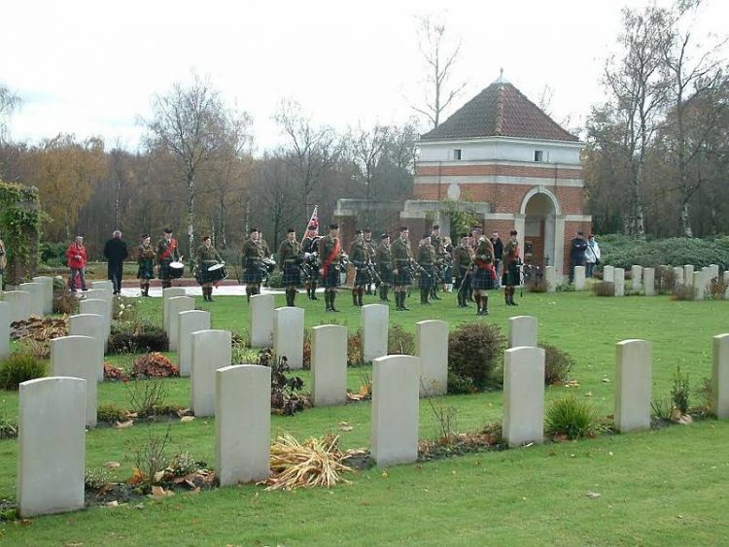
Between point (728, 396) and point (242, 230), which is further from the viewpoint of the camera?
point (242, 230)

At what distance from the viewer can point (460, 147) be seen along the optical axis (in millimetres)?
37938

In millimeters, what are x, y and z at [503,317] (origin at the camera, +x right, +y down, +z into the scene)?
(3059, 959, 21094)

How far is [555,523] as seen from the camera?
6691mm

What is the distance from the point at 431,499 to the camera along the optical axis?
23.6ft

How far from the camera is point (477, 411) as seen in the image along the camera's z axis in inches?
414

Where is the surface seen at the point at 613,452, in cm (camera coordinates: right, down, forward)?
(225, 162, 870)

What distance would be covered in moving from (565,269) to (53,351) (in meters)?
30.9

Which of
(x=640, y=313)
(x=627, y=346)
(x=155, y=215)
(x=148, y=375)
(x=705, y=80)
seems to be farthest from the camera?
(x=155, y=215)

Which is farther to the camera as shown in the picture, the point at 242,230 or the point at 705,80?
the point at 242,230

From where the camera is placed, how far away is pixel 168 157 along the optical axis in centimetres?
5266

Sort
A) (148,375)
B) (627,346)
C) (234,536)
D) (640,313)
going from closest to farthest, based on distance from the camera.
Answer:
(234,536), (627,346), (148,375), (640,313)

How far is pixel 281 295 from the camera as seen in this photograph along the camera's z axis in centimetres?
2744

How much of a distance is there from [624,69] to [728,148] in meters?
8.54

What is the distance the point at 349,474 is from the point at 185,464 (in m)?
1.32

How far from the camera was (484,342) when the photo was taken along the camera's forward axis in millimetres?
11844

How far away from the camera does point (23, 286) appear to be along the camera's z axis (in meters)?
18.5

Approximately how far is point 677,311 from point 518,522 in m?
17.7

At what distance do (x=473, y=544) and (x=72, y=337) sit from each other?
4.97 m

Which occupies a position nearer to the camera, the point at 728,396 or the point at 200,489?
the point at 200,489

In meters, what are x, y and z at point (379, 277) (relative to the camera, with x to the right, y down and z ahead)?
(0.39, 0.10, 24.72)

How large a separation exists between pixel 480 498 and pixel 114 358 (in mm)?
7876

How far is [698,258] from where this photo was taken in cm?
3584
